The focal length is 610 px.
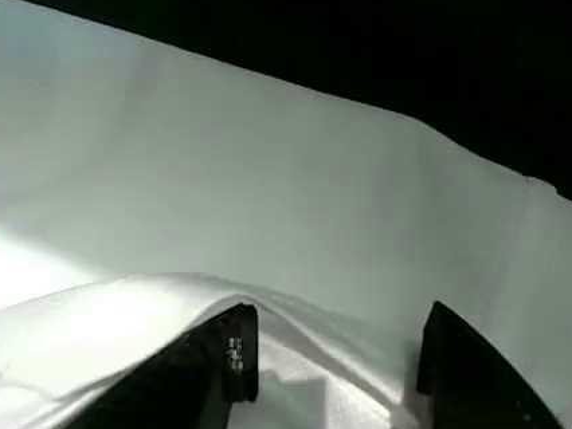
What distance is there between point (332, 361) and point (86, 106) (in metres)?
0.08

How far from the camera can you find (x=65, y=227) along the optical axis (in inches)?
5.65

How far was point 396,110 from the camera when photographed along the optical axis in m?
0.16

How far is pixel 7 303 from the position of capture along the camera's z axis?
0.15m

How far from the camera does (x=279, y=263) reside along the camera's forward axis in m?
0.15

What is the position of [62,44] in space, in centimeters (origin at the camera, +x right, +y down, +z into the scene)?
(-5.3, -4.0, 14.4)

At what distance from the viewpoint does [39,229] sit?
144 mm

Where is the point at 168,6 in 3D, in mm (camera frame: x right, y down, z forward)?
(-29, -51, 151)

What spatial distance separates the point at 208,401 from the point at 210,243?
0.162ft

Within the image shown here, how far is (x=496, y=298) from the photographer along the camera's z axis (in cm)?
15.0

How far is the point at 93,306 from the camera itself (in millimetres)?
141

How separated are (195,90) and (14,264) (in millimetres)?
60

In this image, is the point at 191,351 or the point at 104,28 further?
the point at 104,28

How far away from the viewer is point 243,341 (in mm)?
122

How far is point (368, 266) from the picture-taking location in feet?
0.48

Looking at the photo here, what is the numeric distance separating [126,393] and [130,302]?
0.138 feet

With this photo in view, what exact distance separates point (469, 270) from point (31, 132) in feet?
0.36

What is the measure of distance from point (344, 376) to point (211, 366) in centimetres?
4.0

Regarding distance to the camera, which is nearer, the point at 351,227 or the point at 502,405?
the point at 502,405

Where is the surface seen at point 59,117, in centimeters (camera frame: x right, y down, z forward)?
(-5.3, -2.3, 14.4)
